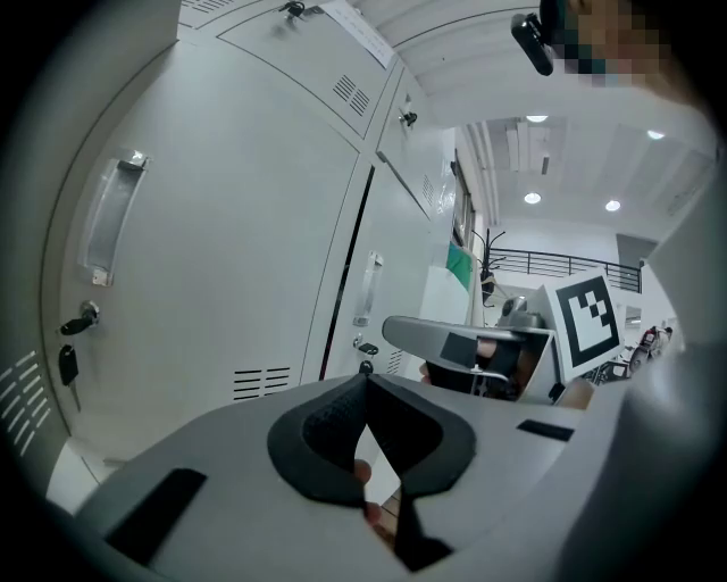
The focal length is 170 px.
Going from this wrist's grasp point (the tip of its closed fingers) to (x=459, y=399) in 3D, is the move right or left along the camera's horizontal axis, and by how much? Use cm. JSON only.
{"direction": "right", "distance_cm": 3.4}

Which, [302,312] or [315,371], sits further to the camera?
[315,371]

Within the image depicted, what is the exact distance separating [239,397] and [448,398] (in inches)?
8.00

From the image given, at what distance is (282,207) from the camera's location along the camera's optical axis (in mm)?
159

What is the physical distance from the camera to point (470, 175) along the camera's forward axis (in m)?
3.746

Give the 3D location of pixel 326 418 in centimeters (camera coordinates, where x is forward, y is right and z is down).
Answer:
(6.2, -1.6, 5.5)

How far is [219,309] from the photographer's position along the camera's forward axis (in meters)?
0.128

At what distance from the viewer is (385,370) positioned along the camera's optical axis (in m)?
0.346

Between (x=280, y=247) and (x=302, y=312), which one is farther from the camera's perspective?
(x=302, y=312)

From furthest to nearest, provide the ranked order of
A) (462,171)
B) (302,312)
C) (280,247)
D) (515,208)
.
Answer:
(515,208) > (462,171) > (302,312) > (280,247)

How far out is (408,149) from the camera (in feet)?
1.018

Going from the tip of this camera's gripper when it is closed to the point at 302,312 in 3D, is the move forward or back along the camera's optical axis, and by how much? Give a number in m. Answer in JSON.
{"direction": "forward", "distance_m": 0.086}

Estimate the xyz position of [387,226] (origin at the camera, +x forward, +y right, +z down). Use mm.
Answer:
(289, 40, -110)

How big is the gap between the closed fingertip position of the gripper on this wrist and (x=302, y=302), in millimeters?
123

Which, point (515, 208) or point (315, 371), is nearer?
point (315, 371)

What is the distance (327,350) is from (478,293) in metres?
1.169

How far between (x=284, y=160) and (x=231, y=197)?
70mm

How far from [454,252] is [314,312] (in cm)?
123.9

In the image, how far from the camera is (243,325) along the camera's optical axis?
0.146m

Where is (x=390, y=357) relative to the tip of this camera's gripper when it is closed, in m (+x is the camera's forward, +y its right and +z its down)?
(0.245, 0.047, 0.095)

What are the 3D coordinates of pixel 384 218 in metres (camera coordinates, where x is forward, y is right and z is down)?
(0.280, 0.034, -0.121)

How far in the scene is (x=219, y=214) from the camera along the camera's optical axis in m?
0.116

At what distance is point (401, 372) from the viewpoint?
415mm

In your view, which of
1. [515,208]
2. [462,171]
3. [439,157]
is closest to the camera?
[439,157]

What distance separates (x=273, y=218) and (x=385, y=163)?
0.750 feet

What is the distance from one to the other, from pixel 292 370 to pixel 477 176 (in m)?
5.724

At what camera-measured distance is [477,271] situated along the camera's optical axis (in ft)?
3.605
